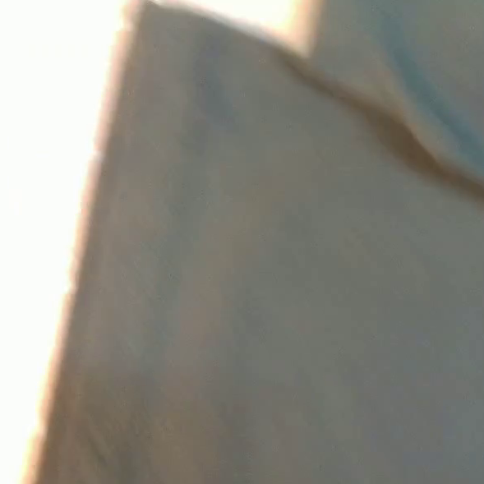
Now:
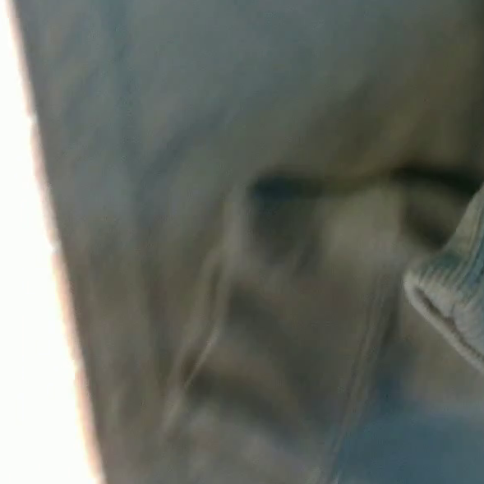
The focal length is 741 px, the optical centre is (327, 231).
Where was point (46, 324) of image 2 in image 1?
out of view
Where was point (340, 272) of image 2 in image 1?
out of view
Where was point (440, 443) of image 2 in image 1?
out of view
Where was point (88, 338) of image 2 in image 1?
out of view
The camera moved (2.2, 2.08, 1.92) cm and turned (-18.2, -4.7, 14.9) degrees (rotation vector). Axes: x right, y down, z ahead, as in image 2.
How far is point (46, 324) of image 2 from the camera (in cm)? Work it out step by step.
In image 1: out of view, so can't triangulate
Depth by eye ~ 21.9 cm
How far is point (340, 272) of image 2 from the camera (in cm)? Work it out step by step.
In image 1: out of view, so can't triangulate
Depth by eye ~ 21.5 cm
